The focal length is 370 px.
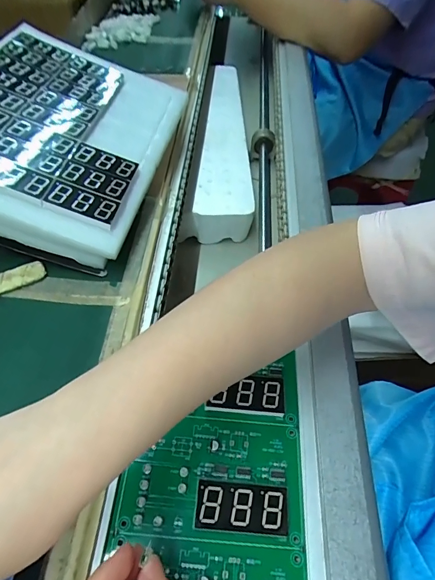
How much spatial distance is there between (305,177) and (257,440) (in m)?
0.305

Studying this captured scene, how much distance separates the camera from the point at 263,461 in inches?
10.46

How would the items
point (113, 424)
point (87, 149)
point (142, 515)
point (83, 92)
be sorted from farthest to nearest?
point (83, 92) > point (87, 149) > point (142, 515) > point (113, 424)

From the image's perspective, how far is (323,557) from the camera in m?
0.229

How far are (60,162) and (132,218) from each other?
8.2 centimetres

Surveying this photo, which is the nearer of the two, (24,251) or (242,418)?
(242,418)

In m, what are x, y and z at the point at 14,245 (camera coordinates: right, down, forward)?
(-0.185, -0.041, 0.335)

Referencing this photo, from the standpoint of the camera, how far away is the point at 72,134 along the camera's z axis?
14.22 inches

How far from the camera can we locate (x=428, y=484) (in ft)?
1.307

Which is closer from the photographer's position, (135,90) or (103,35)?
(135,90)

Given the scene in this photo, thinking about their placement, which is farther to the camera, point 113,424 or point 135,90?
point 135,90

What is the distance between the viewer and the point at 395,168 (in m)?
0.918

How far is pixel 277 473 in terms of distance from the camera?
261 millimetres

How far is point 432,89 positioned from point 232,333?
804 mm

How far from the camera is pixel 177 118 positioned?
45.2cm

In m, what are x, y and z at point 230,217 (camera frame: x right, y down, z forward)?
(0.018, -0.095, 0.482)

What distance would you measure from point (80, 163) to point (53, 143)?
3.0 centimetres

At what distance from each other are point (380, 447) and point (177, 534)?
0.884 ft

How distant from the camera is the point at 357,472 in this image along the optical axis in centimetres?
25.3

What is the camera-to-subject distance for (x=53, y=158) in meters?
0.336

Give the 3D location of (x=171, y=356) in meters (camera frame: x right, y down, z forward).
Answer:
(-0.023, 0.034, 0.185)

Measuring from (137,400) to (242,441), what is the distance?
0.428ft

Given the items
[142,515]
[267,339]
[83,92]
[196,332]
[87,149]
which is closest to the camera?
[196,332]
